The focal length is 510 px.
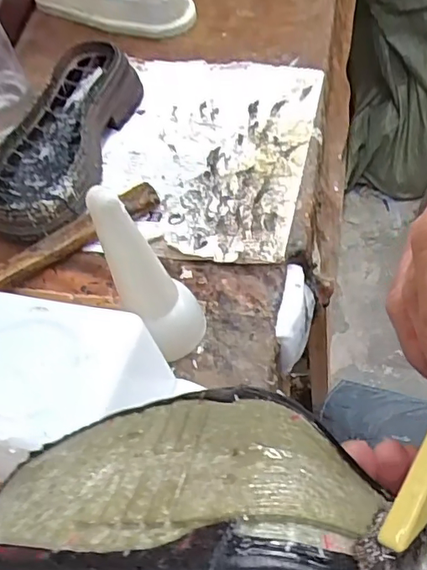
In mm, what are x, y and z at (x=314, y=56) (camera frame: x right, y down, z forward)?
(130, -243, 698)

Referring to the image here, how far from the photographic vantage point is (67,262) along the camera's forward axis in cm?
53.4

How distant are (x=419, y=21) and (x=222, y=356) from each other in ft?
3.55

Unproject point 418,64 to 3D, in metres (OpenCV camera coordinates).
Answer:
(0.488, -0.466, 1.317)

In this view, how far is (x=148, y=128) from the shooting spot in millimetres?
651

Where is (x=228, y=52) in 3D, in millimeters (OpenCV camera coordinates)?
(33, -252, 741)

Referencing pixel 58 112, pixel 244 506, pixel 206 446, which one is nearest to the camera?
pixel 244 506

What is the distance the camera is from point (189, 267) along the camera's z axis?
0.51 metres

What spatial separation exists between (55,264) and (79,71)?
0.25 meters

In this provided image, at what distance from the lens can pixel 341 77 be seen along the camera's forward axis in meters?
0.78

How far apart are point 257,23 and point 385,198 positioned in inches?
34.06

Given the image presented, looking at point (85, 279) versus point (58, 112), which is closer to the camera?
point (85, 279)

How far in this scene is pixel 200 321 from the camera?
18.01 inches

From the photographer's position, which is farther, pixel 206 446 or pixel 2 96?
pixel 2 96

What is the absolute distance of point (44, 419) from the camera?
0.29 meters

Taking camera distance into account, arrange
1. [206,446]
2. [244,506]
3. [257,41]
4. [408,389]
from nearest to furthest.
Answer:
[244,506] < [206,446] < [257,41] < [408,389]

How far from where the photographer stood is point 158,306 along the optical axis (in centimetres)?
42.2

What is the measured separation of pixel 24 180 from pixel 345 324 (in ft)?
2.86

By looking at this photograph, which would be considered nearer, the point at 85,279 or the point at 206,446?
the point at 206,446

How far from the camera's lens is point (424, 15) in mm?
1233

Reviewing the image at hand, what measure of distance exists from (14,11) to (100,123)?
1.017 feet

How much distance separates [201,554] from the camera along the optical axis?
0.327ft

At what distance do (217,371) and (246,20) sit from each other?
0.50 metres
